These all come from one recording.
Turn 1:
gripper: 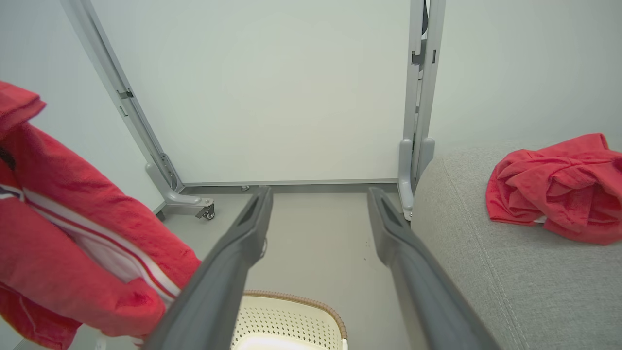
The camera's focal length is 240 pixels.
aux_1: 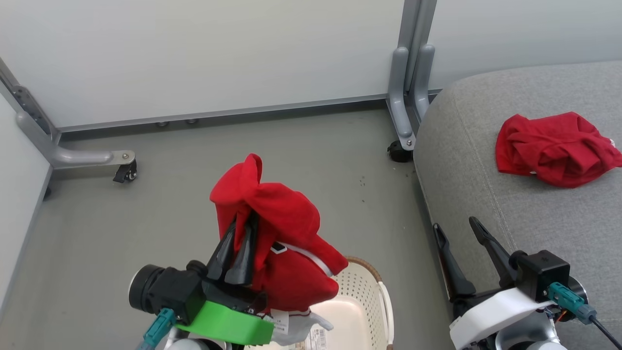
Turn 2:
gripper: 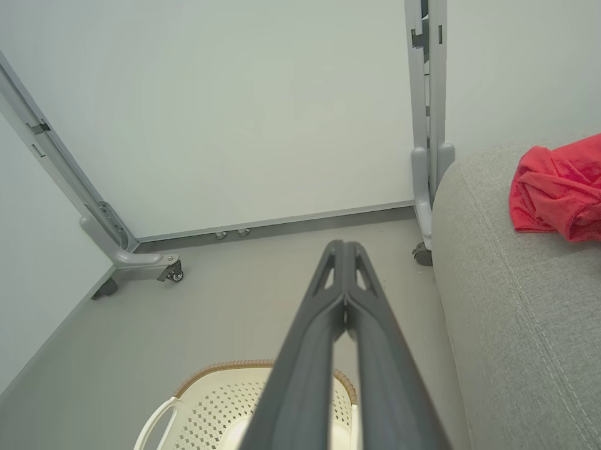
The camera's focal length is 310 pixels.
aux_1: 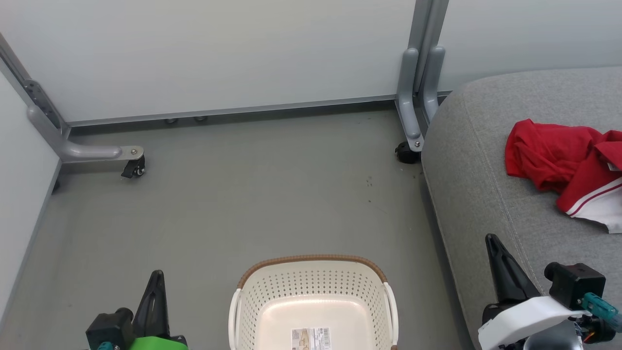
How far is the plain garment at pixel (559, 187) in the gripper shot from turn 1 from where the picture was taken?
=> roughly 239 mm
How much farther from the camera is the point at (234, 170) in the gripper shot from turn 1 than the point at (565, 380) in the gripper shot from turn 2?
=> 831 mm
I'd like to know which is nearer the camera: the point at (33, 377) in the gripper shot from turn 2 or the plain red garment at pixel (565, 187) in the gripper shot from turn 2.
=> the plain red garment at pixel (565, 187) in the gripper shot from turn 2
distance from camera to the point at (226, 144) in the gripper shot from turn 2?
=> roughly 901 mm
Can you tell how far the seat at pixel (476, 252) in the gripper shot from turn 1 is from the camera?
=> roughly 322 mm
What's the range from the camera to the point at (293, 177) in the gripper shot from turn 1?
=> roughly 1003 mm
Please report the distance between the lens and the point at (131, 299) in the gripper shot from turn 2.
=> roughly 1033 mm
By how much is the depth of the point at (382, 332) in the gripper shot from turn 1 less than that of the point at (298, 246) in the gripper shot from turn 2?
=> 445 mm
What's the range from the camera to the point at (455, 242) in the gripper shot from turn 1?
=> roughly 362 mm
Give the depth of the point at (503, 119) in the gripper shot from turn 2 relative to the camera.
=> roughly 729 mm
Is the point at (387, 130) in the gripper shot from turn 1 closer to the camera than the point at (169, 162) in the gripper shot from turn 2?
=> yep
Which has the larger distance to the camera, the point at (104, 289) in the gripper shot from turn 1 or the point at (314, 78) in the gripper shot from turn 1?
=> the point at (314, 78) in the gripper shot from turn 1
